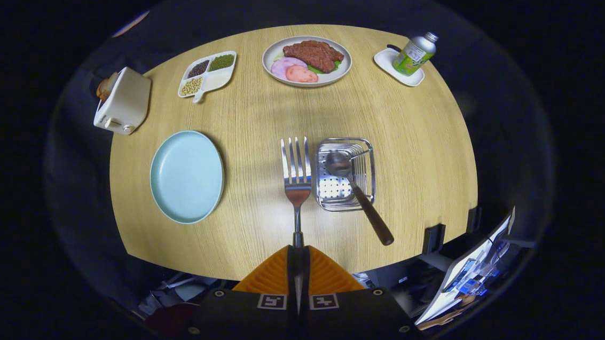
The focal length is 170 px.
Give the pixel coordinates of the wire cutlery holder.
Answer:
[333, 189]

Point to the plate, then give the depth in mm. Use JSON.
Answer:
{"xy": [186, 176], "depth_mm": 310}

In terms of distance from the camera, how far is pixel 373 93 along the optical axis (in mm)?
331

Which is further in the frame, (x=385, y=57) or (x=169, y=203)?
(x=385, y=57)

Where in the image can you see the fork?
(297, 183)

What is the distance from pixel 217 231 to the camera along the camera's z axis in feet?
1.007

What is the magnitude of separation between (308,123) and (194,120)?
0.257 metres

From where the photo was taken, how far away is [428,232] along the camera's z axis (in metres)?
0.300

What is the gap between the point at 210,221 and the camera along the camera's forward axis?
30.8 cm

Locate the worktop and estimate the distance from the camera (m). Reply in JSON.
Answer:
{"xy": [252, 111], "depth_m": 0.328}

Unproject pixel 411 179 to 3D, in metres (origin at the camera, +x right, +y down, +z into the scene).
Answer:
(0.230, 0.021, 0.317)

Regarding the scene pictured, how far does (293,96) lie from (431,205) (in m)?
0.408

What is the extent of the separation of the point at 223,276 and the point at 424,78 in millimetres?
787

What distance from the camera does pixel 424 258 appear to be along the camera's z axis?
2.338 ft

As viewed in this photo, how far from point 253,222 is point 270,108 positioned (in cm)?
25.9

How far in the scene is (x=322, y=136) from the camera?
0.322 m

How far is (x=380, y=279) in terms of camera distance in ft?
2.057

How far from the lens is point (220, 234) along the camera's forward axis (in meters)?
0.306

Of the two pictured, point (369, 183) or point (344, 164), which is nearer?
point (344, 164)

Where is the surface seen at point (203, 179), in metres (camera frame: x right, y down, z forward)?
(-0.195, 0.020, 0.307)
